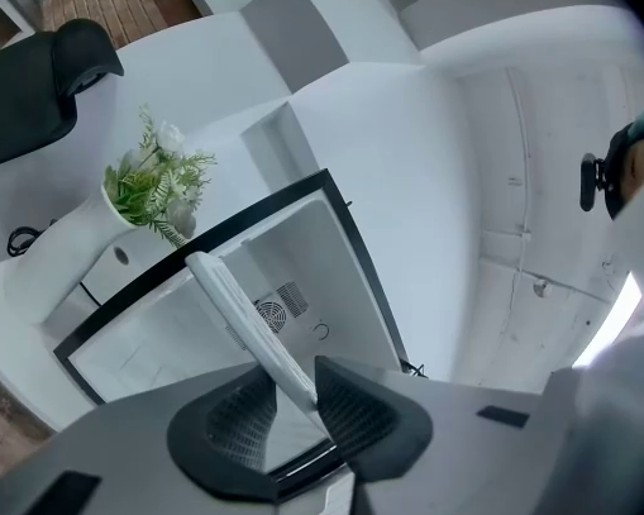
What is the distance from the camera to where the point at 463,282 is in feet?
5.245

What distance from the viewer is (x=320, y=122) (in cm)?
59.6

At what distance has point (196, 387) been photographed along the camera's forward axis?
61mm

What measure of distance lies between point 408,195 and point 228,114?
33.37 inches

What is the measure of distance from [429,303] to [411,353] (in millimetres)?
427

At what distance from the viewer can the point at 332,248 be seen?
0.914 feet

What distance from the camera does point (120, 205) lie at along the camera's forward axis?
0.144 metres

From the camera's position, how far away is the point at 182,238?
0.240 meters

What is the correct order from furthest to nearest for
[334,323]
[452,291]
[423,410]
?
[452,291]
[334,323]
[423,410]

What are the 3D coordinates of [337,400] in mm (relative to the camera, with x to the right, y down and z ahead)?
(10, 74, 85)

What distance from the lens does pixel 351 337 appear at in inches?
16.48

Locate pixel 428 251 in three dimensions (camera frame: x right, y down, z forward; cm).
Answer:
(65.2, -4.2, 112.4)

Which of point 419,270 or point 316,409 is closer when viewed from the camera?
point 316,409

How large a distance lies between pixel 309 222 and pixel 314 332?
30.6cm

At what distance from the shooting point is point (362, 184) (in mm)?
749

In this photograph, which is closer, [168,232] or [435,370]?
[168,232]

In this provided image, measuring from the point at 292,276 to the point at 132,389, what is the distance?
381mm

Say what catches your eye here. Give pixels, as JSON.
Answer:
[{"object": "shelf", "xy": [248, 319]}]
